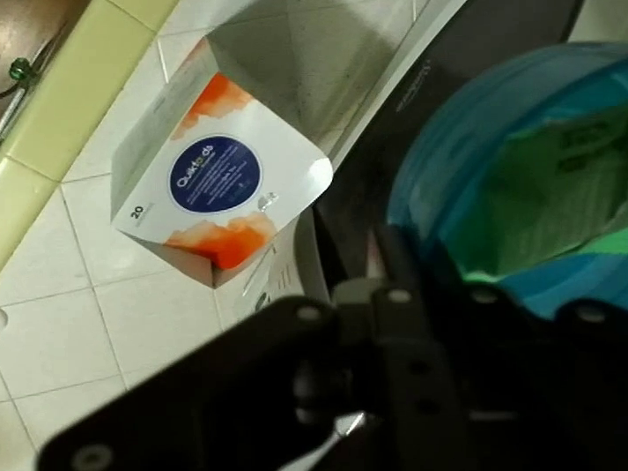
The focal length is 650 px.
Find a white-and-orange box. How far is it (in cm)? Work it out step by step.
Location: (218, 169)
Edge pixels: (154, 250), (268, 108)
Size in the image = sqrt((268 - 154)**2 + (250 - 108)**2) = 182 px
Actual size ~ 13.3 cm
Depth = focal length * actual size / size in the image = 650 * 13.3 / 182 = 47.5 cm
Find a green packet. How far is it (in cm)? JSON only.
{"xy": [606, 172], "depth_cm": 14.7}
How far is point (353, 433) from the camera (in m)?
0.094
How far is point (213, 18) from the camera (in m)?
0.524
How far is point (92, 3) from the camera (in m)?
0.501
